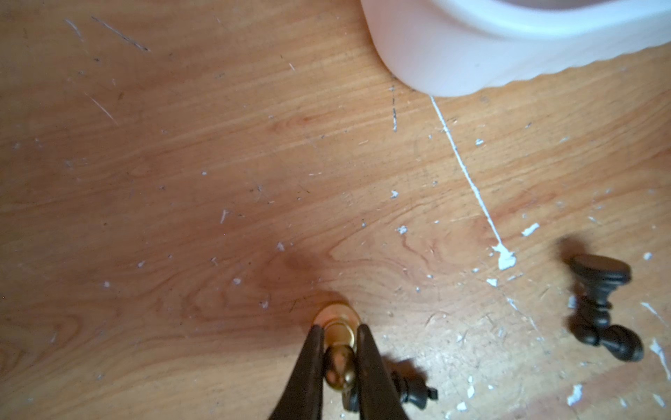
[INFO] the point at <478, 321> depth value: 12.4 centimeters
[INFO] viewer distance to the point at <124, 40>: 12.4 centimeters
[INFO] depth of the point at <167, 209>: 12.0 centimeters
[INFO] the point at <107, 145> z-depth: 12.1 centimeters
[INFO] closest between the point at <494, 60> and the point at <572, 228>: the point at <494, 60>
